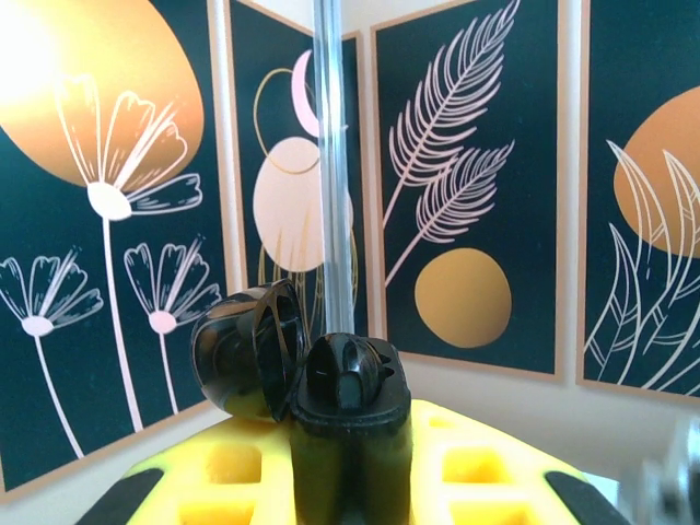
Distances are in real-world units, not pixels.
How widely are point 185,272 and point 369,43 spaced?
0.544 meters

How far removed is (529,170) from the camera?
0.681 metres

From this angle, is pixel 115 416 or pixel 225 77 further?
pixel 225 77

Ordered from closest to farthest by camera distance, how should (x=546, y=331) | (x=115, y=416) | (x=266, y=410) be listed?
(x=266, y=410)
(x=115, y=416)
(x=546, y=331)

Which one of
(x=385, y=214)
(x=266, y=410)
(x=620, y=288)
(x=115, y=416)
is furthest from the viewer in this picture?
(x=385, y=214)

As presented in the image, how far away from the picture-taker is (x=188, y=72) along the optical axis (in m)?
0.607

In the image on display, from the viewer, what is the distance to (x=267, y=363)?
0.071 m

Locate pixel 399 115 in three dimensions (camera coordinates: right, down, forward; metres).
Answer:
(0.095, -0.275, 0.793)

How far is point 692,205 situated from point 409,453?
0.689m

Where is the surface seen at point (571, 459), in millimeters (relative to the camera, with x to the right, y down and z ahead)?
(361, 314, 691)

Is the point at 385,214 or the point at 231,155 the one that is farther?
the point at 385,214

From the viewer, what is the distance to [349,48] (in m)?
0.832

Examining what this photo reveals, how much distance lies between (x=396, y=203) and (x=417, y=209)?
0.143 ft

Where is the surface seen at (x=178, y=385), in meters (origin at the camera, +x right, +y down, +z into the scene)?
(-0.239, 0.171, 0.610)

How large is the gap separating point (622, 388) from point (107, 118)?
0.802 metres

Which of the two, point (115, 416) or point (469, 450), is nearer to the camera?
point (469, 450)

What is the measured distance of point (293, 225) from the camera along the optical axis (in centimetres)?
80.3

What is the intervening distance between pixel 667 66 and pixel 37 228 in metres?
0.797

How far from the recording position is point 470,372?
77.4 centimetres

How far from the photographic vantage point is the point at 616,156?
61.4 cm

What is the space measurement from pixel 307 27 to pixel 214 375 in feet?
2.908

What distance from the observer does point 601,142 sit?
622 millimetres

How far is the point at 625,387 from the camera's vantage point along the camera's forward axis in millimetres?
644
